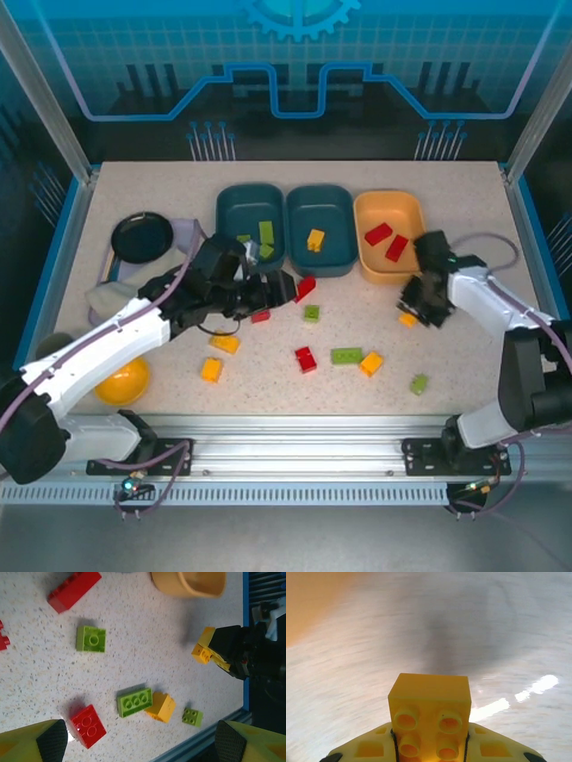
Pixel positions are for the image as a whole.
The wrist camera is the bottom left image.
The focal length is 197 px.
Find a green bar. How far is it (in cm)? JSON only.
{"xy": [134, 701], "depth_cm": 30.7}
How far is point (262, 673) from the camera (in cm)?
29.1
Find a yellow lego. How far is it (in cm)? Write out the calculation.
Location: (161, 707)
Edge pixels: (152, 702), (172, 712)
Apparent span = √((172 - 152)² + (712 - 702)²) = 22 px
True span ≈ 3.8 cm
Depth = focal length · true span / apparent span = 197 · 3.8 / 22 = 34.0 cm
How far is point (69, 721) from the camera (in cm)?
25.2
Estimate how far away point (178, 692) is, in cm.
39.9
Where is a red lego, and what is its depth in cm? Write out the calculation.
Location: (87, 725)
Edge pixels: (77, 733), (100, 720)
Apparent span = √((100 - 77)² + (733 - 720)²) = 26 px
True span ≈ 3.1 cm
Depth = focal length · true span / apparent span = 197 · 3.1 / 26 = 23.5 cm
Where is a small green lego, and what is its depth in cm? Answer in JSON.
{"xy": [192, 716], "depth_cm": 39.8}
